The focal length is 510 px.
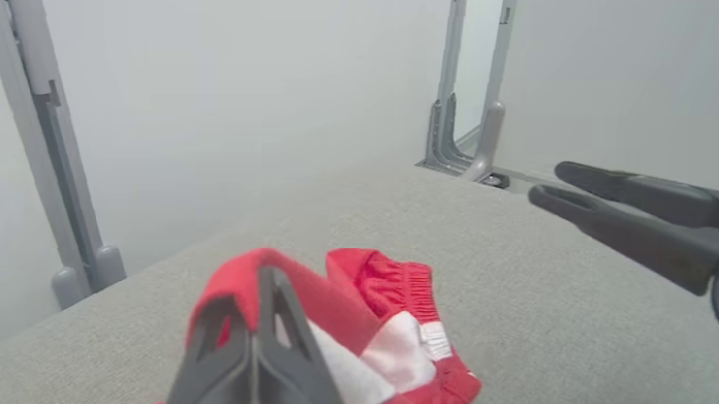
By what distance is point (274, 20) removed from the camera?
864mm

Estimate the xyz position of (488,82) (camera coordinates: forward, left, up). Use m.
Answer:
(1.298, -0.296, 0.279)

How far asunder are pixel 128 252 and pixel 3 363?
42.9 centimetres

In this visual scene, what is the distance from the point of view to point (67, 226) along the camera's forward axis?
2.206 feet

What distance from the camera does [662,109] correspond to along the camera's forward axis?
3.651 feet

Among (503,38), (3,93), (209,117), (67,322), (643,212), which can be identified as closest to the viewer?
(643,212)

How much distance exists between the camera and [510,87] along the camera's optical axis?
1.26 meters

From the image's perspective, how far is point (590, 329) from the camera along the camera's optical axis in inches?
17.18

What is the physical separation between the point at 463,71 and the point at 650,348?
1081 mm

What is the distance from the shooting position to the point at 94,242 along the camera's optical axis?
2.356ft

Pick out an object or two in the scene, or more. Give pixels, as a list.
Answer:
- small white label (433, 338)

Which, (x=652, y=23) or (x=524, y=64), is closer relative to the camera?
(x=652, y=23)

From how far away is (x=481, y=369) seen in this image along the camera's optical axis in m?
0.38

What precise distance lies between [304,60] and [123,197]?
0.42 m

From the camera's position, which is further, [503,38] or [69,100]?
[503,38]

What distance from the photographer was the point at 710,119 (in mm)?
1076

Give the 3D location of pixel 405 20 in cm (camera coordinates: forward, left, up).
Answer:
(116.0, -9.4, 38.8)

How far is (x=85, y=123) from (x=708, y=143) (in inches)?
43.96
